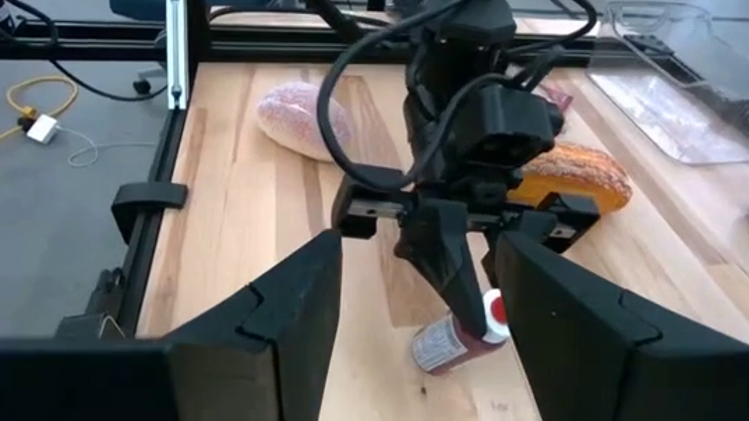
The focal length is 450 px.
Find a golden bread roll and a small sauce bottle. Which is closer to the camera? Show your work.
Golden bread roll: at (571, 170), depth ≈ 43.0 cm
Small sauce bottle: at (448, 346), depth ≈ 28.2 cm
Comparison: 28.2 < 43.0
Closer to the camera: small sauce bottle
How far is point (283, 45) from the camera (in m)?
0.632
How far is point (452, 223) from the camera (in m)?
0.272
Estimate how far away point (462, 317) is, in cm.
25.6
